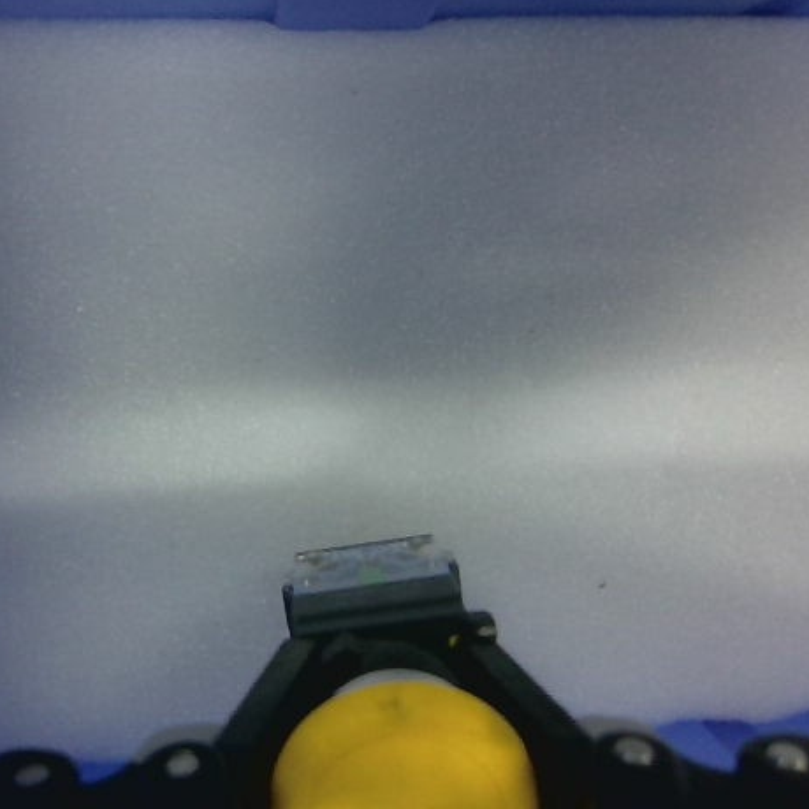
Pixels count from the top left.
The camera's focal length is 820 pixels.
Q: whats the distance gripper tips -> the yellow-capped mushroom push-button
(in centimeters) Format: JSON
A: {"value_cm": 4.7}
